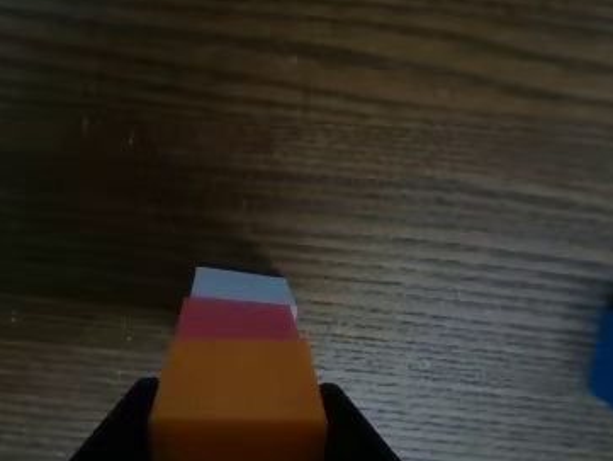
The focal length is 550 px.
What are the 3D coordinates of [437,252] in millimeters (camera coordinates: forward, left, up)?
(164, -37, -6)

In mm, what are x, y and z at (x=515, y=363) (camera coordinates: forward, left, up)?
(173, -61, -39)

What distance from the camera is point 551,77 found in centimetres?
16.2

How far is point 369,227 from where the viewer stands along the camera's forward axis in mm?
160

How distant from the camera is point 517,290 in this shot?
0.170m

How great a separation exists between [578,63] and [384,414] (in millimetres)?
114

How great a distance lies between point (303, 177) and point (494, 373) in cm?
8.2

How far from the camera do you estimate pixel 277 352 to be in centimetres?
9.4

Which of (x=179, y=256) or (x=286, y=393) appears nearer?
(x=286, y=393)

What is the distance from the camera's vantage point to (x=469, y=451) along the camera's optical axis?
0.576ft

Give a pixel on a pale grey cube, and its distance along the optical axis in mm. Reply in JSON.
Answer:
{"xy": [243, 284], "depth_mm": 145}

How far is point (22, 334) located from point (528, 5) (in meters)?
0.169

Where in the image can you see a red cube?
(235, 317)

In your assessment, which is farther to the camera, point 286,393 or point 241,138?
point 241,138

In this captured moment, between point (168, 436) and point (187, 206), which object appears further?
point (187, 206)

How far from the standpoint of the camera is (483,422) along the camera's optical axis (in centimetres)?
17.5

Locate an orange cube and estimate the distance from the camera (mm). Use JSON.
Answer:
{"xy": [230, 400], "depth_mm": 80}

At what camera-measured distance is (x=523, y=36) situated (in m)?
0.159

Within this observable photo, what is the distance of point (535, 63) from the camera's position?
16.1 cm
